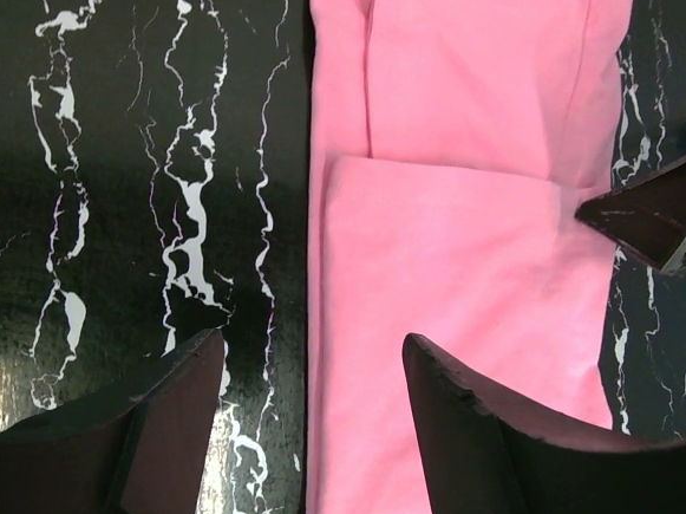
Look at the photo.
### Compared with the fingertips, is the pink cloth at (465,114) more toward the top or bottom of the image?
top

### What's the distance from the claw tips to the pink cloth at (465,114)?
8.3 inches

